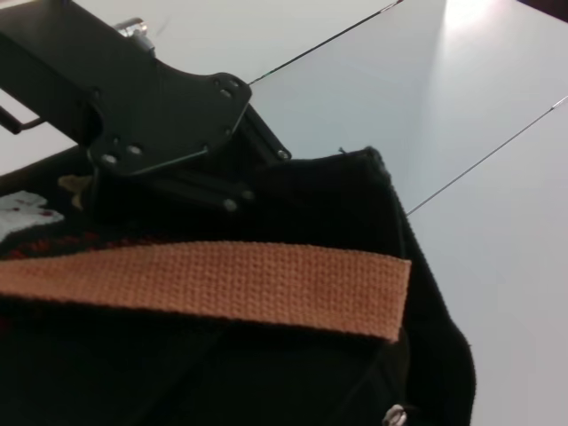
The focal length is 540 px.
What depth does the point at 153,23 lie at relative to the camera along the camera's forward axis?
786 millimetres

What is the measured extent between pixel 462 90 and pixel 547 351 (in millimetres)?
458

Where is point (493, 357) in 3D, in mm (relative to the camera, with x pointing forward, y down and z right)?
(626, 165, 235)

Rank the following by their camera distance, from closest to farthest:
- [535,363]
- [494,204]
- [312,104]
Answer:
[535,363] → [494,204] → [312,104]

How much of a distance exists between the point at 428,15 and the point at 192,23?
0.469m

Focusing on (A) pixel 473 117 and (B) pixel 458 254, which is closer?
(B) pixel 458 254

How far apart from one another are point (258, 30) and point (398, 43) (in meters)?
0.264

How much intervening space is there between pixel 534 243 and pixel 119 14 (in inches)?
25.30

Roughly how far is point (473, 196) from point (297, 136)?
0.282 m

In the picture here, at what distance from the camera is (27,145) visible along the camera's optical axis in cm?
76.5

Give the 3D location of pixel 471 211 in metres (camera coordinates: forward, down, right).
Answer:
(0.752, -0.004, 0.253)

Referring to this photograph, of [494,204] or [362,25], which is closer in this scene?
[494,204]

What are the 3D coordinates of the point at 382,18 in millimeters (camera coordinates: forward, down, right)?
(1034, -375, 176)

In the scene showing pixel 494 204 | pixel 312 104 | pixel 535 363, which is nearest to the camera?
pixel 535 363

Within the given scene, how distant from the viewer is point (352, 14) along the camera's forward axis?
1.009 m

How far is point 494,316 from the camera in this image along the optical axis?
655 millimetres

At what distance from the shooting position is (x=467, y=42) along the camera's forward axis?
0.978 meters

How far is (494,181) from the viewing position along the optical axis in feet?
2.567

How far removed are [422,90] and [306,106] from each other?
0.197 m

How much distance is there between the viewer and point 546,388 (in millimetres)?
602

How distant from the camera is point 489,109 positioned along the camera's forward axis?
0.872 meters

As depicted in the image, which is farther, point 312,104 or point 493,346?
point 312,104

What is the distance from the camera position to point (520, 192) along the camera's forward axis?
770 millimetres
